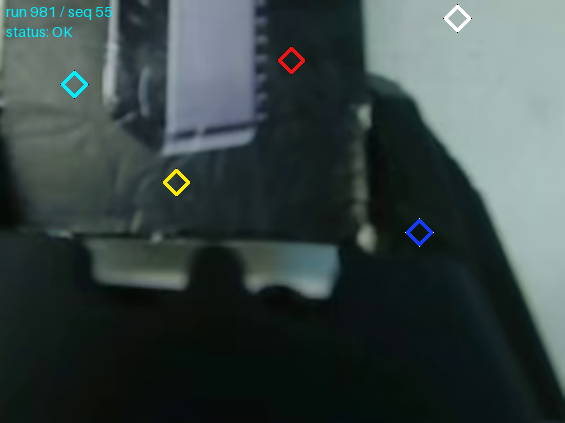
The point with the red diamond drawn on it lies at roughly 9.0 cm from the camera.
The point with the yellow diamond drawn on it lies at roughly 8.5 cm from the camera.
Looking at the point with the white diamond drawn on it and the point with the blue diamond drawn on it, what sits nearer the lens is the point with the blue diamond drawn on it.
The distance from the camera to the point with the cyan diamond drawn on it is 8.4 cm.
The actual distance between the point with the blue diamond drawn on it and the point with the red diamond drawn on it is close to 3.2 cm.
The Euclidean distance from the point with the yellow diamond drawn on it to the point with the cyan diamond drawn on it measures 2.2 cm.
